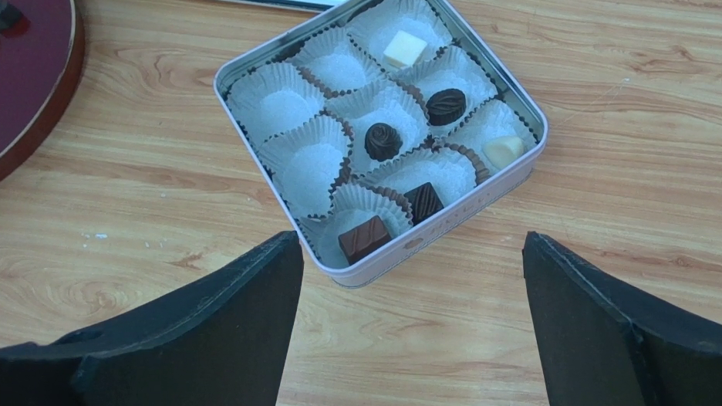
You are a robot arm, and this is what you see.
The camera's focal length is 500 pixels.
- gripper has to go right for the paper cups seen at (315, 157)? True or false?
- false
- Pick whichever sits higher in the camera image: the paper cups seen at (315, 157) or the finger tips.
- the paper cups seen at (315, 157)
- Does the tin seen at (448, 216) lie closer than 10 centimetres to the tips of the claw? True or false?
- false
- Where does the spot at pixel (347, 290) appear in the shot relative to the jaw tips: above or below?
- below
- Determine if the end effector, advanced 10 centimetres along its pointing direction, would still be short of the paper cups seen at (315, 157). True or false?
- true
